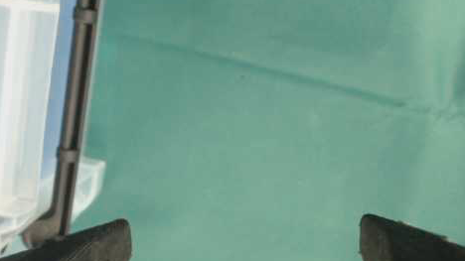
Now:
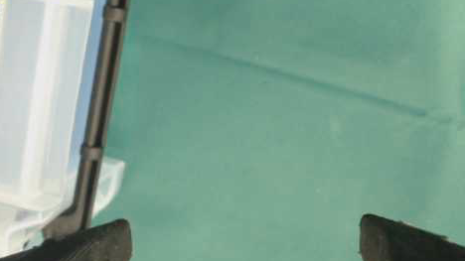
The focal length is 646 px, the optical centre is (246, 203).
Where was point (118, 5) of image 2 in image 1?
[88, 6]
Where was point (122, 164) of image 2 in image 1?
[102, 164]
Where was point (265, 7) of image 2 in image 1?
[240, 2]
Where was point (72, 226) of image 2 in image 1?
[52, 229]
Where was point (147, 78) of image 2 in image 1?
[124, 78]
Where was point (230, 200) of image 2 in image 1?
[212, 197]
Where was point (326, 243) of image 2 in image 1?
[309, 237]
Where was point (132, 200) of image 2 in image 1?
[114, 200]
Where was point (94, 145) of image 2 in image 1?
[71, 147]
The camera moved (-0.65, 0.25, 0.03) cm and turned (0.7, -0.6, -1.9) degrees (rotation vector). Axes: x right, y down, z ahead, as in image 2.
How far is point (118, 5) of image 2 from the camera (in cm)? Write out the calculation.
Match in image 1: (88, 6)
Lens distortion: small
With the camera's turn undone = (88, 6) rotated by (-0.7, 0.6, 1.9) degrees = (102, 10)
Parallax in x = 102 − 118 = -16 px
Pixels from centre = 102 − 246 = -144 px
Depth = (focal length × move right − pixels from centre × move ahead) ÷ parallax = (646 × (-0.65) − (-144) × 0.03) ÷ (-16) = (-419.9 − (-4.32)) ÷ (-16) = -415.58 ÷ (-16) = 26.0 cm
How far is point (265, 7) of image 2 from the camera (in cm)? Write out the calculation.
Match in image 1: (240, 2)
Lens distortion: small
With the camera's turn undone = (240, 2) rotated by (-0.7, 0.6, 1.9) degrees = (253, 11)
Parallax in x = 253 − 265 = -12 px
Pixels from centre = 253 − 246 = 7 px
Depth = (focal length × move right − pixels from centre × move ahead) ÷ parallax = (646 × (-0.65) − 7 × 0.03) ÷ (-12) = (-419.9 − 0.21) ÷ (-12) = -420.11 ÷ (-12) = 35.0 cm
